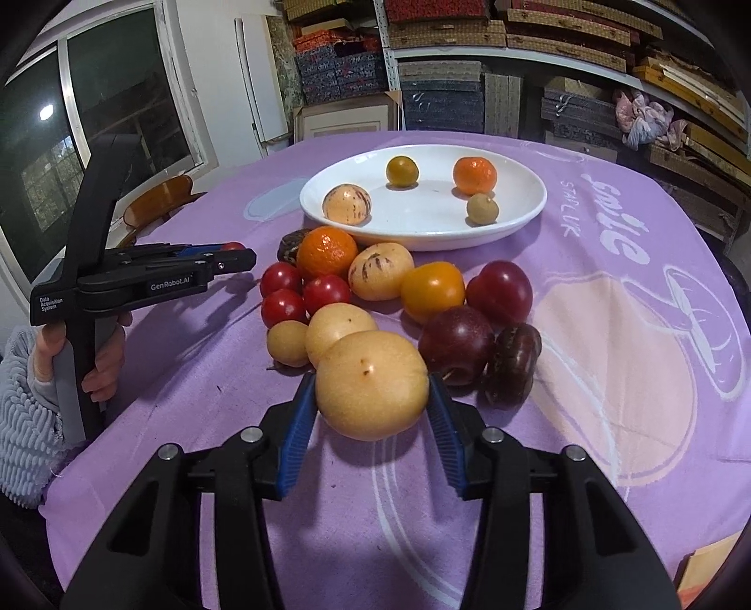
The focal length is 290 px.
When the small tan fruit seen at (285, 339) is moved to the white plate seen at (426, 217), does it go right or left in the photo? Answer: right
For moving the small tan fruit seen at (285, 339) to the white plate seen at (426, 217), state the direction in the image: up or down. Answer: up
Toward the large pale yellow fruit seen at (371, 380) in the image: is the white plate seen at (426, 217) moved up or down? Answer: down
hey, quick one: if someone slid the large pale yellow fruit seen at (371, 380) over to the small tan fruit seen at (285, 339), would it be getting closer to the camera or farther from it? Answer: farther
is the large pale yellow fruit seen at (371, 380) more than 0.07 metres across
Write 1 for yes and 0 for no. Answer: 0
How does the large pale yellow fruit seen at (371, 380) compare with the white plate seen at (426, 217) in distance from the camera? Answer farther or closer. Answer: closer
